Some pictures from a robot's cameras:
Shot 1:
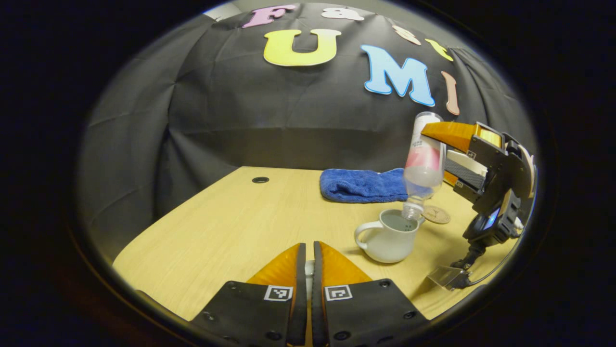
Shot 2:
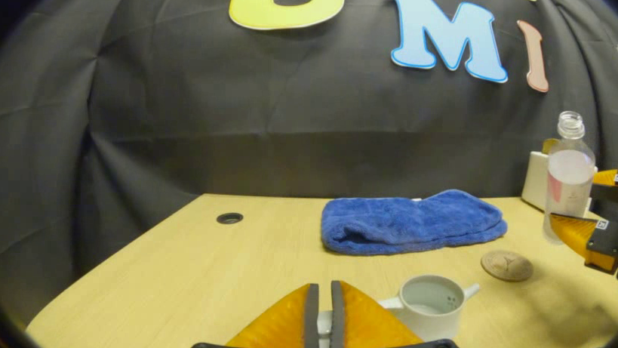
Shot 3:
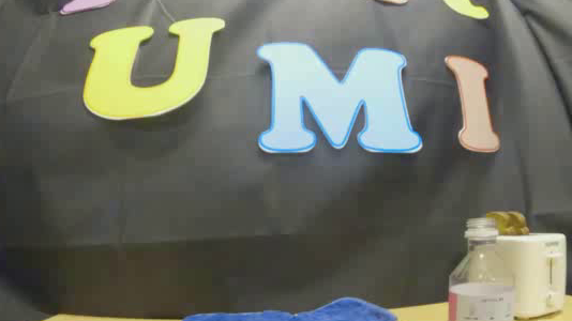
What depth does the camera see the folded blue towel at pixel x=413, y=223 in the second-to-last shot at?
Approx. 15.2 in

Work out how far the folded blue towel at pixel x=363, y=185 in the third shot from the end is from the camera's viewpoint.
Approx. 16.5 in

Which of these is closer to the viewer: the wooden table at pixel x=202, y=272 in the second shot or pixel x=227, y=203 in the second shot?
The wooden table at pixel x=202, y=272 in the second shot

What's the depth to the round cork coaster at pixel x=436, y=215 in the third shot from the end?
Approx. 11.3 in

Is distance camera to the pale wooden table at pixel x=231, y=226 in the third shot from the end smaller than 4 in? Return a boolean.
False

